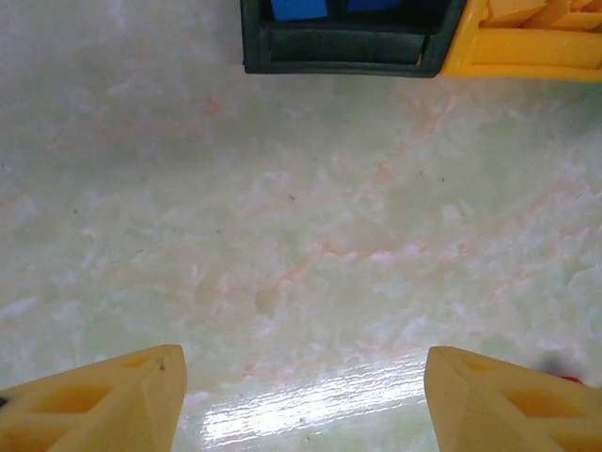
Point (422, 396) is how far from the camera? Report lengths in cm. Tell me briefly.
It's 25.6 cm away.

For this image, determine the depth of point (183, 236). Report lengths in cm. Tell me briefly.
Somewhere near 23.8 cm.

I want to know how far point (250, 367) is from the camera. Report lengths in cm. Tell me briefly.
The camera is 24.2 cm from point (250, 367).

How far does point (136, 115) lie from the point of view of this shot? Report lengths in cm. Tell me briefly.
I'd estimate 23.5 cm.

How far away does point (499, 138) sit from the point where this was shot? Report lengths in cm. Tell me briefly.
Roughly 26.4 cm from the viewpoint.

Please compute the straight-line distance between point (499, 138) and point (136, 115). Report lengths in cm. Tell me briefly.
Best guess: 25.0 cm.

